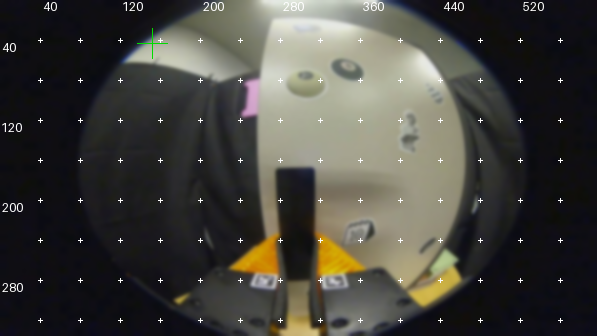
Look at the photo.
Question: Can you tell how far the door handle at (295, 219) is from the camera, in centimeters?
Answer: 11.9 centimetres.

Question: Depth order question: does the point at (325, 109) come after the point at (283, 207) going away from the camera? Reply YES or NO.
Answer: YES

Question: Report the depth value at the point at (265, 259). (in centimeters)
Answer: 9.0 centimetres.

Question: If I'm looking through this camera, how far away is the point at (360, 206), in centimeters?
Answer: That's 15.2 centimetres.

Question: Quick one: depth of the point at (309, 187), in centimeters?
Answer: Roughly 11.9 centimetres from the viewpoint.

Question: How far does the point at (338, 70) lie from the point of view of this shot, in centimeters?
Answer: 14.6 centimetres.

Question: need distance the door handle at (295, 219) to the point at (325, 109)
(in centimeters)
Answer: Around 12.9 centimetres.

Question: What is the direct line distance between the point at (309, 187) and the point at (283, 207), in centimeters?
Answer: 2.8 centimetres or so.

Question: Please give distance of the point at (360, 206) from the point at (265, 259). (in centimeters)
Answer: Close to 11.6 centimetres.

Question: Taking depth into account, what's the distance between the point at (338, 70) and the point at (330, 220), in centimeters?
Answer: approx 20.8 centimetres

